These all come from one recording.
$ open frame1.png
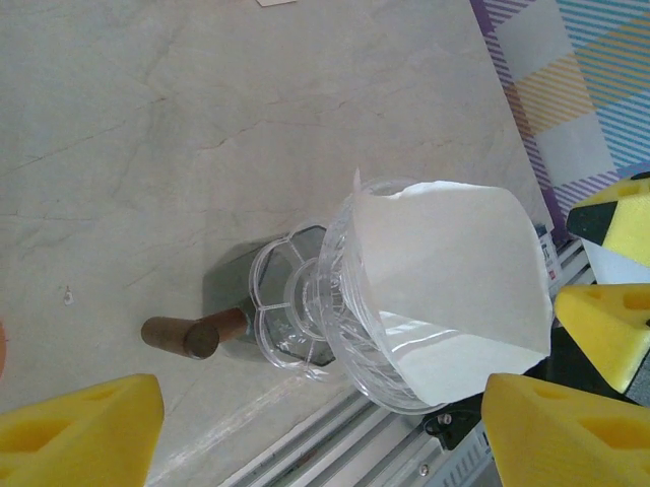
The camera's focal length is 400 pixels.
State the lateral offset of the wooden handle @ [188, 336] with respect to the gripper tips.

6.6 cm to the left

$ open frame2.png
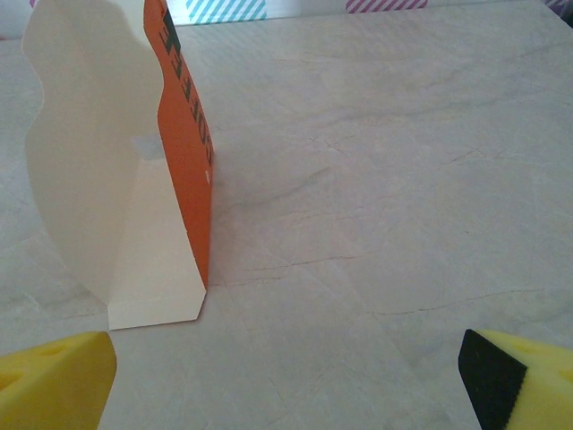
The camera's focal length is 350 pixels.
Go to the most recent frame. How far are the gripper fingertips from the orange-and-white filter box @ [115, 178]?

16.9 cm

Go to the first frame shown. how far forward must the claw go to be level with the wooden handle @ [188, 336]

9.0 cm

